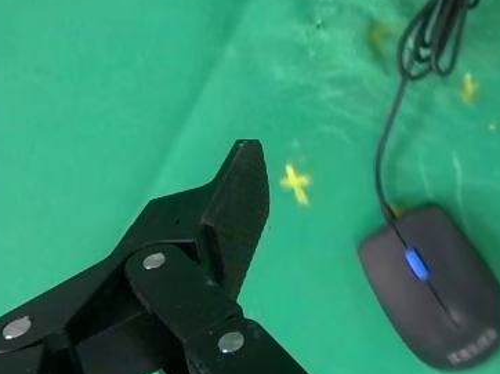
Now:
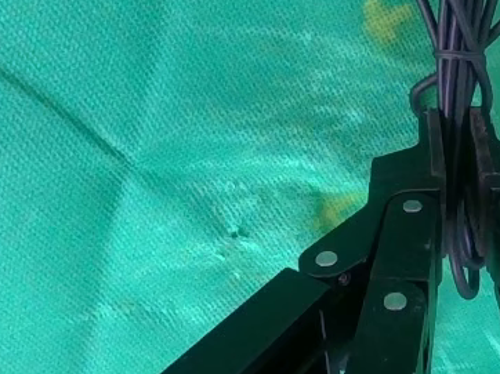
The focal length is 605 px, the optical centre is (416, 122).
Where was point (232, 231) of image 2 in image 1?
[317, 23]
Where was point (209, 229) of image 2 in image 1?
[304, 17]
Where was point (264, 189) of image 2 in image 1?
[341, 4]
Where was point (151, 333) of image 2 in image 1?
[250, 76]
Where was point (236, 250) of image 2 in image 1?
[315, 36]
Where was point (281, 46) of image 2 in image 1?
out of view
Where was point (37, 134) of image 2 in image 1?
out of view
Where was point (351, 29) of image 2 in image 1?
out of view
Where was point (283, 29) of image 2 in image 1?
out of view
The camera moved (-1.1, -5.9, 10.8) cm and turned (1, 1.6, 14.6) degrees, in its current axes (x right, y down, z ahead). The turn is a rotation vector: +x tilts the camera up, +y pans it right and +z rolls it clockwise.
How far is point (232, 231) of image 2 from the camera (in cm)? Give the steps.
Same point in image 1: (317, 23)
Lens distortion: small
Without the rotation = (317, 23) rotated by (-1, -1.6, -14.6) degrees = (279, 64)
Disparity in y = 64 - 231 = -167 px
Pixels from centre = 64 - 122 = -58 px
Depth = (focal length * move down - pixels from centre * move ahead) / disparity = (605 * (-5.9) - (-58) * 10.8) / (-167) = (-3569.5 - (-626.4)) / (-167) = -2943.1 / (-167) = 17.6 cm
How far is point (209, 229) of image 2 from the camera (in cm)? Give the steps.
Same point in image 1: (304, 17)
Lens distortion: small
Without the rotation = (304, 17) rotated by (-1, -1.6, -14.6) degrees = (265, 61)
Disparity in y = 61 - 229 = -168 px
Pixels from centre = 61 - 122 = -61 px
Depth = (focal length * move down - pixels from centre * move ahead) / disparity = (605 * (-5.9) - (-61) * 10.8) / (-168) = (-3569.5 - (-658.8)) / (-168) = -2910.7 / (-168) = 17.3 cm
